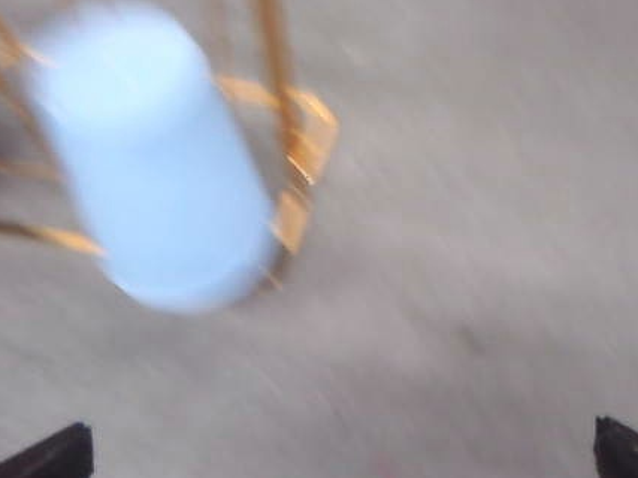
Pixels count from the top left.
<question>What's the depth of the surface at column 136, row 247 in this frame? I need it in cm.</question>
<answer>About 27.7cm</answer>
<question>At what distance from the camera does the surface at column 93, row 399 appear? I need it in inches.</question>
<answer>About 13.0in</answer>
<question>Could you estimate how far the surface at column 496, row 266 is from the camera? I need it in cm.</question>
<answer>About 35.1cm</answer>
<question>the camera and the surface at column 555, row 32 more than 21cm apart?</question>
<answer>Yep</answer>
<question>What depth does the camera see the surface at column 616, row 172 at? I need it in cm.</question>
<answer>About 37.5cm</answer>
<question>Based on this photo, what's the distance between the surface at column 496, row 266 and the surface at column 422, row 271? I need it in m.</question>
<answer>About 0.039m</answer>
